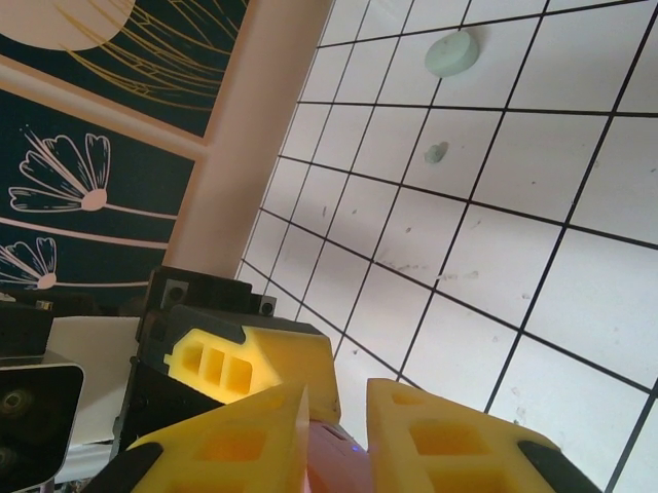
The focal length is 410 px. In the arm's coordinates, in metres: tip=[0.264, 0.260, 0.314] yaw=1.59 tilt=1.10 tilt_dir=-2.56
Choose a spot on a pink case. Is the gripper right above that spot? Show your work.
Pink case: at (344, 463)
Spot straight below the gripper: (646, 406)
Gap right in the image ≈ -0.003 m
Gap up in the image ≈ -0.014 m
Image right, in the arm's axes = (cos(yaw), sin(yaw)) = (cos(1.59), sin(1.59)) = (-0.019, 1.000)
Image up, in the arm's axes = (-sin(yaw), cos(yaw)) = (-1.000, -0.019)
Move = gap right × image right + gap up × image up = -0.003 × (-0.019, 1.000) + (-0.014) × (-1.000, -0.019) = (0.014, -0.003) m
Goal = tip + move = (0.264, 0.260) + (0.014, -0.003) = (0.278, 0.257) m
Distance to move = √(0.014² + (-0.003)²) = 0.014 m
Lined up (within 0.02 m)? 0.014 < 0.02, so yes
